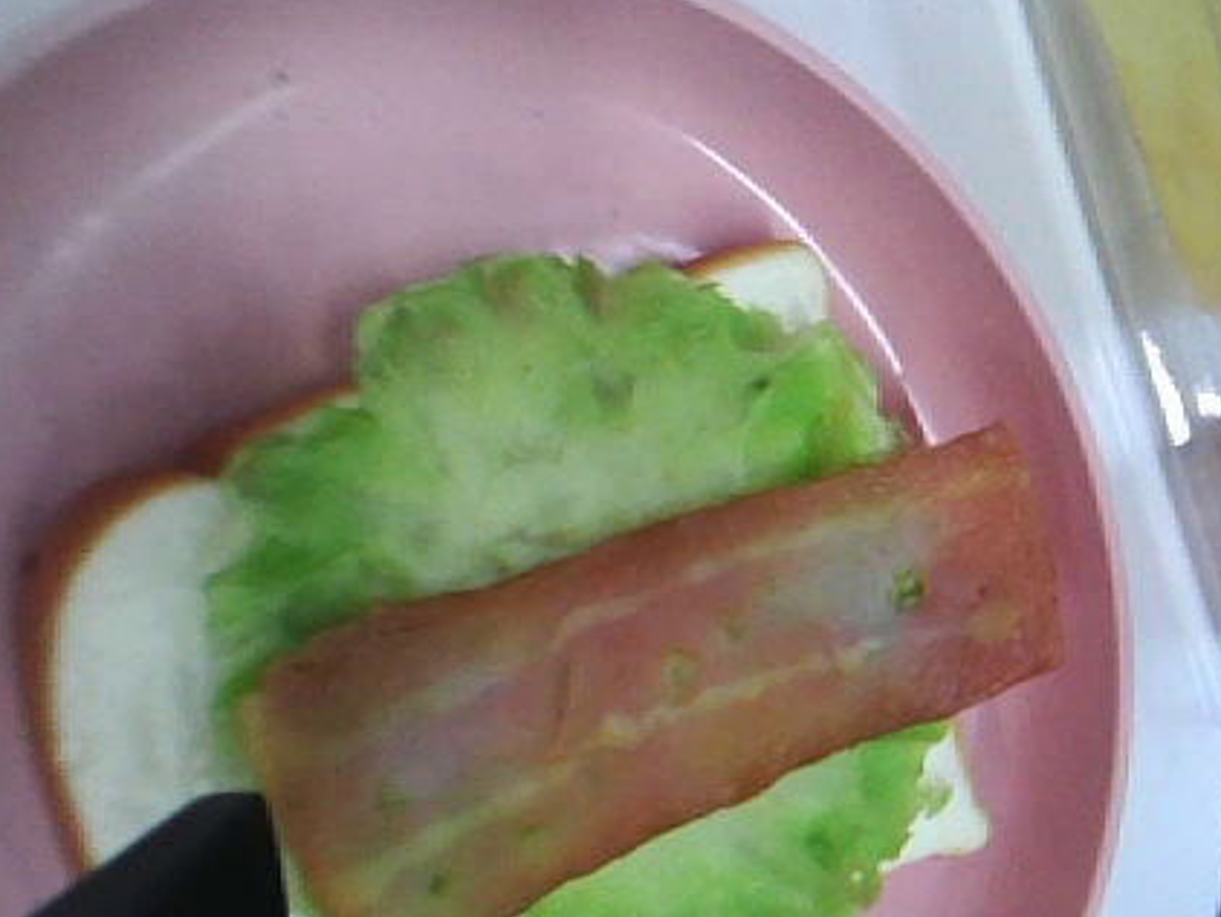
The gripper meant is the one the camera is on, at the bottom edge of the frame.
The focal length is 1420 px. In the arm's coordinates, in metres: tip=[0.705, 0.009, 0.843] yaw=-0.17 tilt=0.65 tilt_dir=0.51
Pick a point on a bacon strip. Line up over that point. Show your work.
Bacon strip: at (458, 750)
Going straight down, the gripper lands at: (437, 758)
Offset right in the picture ≈ 0.003 m
Offset up in the picture ≈ 0.001 m
Picture right, in the arm's axes = (cos(yaw), sin(yaw)) = (cos(-0.17), sin(-0.17)) = (0.986, -0.169)
Picture up, in the arm's axes = (-sin(yaw), cos(yaw)) = (0.169, 0.986)
Move = offset right * picture right + offset up * picture up = 0.003 * (0.986, -0.169) + 0.001 * (0.169, 0.986) = (0.003, 0.000) m
New position = tip + move = (0.705, 0.009) + (0.003, 0.000) = (0.708, 0.009) m
Distance to move = sqrt(0.003^2 + 0.000^2) = 0.003 m
Already lined up (within 0.02 m)? 0.003 < 0.02, so yes
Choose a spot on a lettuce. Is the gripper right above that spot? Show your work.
Lettuce: at (542, 403)
Going straight down, the gripper lands at: (437, 758)
Offset right in the picture ≈ 0.017 m
Offset up in the picture ≈ 0.049 m
Picture right, in the arm's axes = (cos(yaw), sin(yaw)) = (cos(-0.17), sin(-0.17)) = (0.986, -0.169)
Picture up, in the arm's axes = (-sin(yaw), cos(yaw)) = (0.169, 0.986)
Move = offset right * picture right + offset up * picture up = 0.017 * (0.986, -0.169) + 0.049 * (0.169, 0.986) = (0.025, 0.045) m
New position = tip + move = (0.705, 0.009) + (0.025, 0.045) = (0.730, 0.054) m
Distance to move = sqrt(0.025^2 + 0.045^2) = 0.051 m
Lined up (within 0.02 m)? 0.051 >= 0.02, so no
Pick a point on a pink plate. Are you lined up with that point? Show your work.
Pink plate: at (125, 244)
Going straight down, the gripper lands at: (437, 758)
Offset right in the picture ≈ -0.035 m
Offset up in the picture ≈ 0.068 m
Picture right, in the arm's axes = (cos(yaw), sin(yaw)) = (cos(-0.17), sin(-0.17)) = (0.986, -0.169)
Picture up, in the arm's axes = (-sin(yaw), cos(yaw)) = (0.169, 0.986)
Move = offset right * picture right + offset up * picture up = -0.035 * (0.986, -0.169) + 0.068 * (0.169, 0.986) = (-0.023, 0.073) m
New position = tip + move = (0.705, 0.009) + (-0.023, 0.073) = (0.682, 0.082) m
Distance to move = sqrt((-0.023)^2 + 0.073^2) = 0.077 m
Lined up (within 0.02 m)? 0.077 >= 0.02, so no
